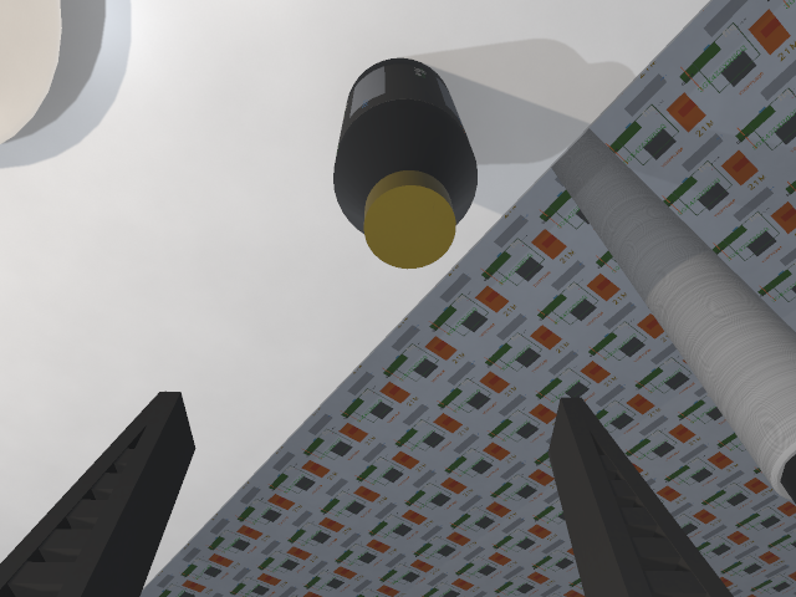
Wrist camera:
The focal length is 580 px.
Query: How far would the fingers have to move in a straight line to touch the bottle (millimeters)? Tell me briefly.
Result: Around 106 millimetres to the bottle.
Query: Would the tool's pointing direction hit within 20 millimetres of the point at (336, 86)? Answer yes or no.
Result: No.
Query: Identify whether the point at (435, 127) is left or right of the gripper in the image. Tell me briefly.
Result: Right, judging by the image.
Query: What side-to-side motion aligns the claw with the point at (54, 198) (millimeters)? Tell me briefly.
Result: About 186 millimetres left, I think.
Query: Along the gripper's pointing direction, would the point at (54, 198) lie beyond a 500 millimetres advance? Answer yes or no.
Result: No.
